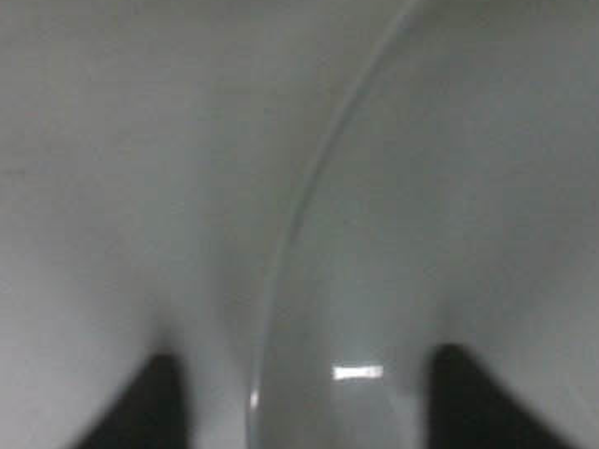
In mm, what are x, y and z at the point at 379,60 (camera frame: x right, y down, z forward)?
(10, -20, 93)

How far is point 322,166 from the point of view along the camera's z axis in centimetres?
9.6

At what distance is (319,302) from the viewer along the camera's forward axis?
10.5 cm

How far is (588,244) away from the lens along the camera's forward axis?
0.362 ft

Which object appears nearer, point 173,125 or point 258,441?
point 173,125

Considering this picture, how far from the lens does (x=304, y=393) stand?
0.363ft

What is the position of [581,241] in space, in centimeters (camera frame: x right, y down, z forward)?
(4.1, 0.2, 11.0)

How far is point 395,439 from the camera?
0.12 meters

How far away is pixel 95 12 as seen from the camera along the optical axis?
0.270 feet

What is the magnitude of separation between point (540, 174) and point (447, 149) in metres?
0.01

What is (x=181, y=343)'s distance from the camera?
0.10 meters

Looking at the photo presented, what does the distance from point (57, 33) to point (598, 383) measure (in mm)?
96

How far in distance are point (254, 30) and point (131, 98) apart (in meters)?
0.02

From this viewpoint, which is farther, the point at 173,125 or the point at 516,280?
the point at 516,280

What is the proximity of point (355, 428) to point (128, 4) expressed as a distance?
7.0 centimetres

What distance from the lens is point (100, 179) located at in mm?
90

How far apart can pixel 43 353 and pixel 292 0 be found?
2.14 inches

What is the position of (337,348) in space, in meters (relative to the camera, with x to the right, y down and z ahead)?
(0.005, 0.018, 0.108)

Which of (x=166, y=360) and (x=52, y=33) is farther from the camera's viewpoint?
(x=166, y=360)

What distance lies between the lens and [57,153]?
88 mm

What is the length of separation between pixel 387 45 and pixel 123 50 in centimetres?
3.2
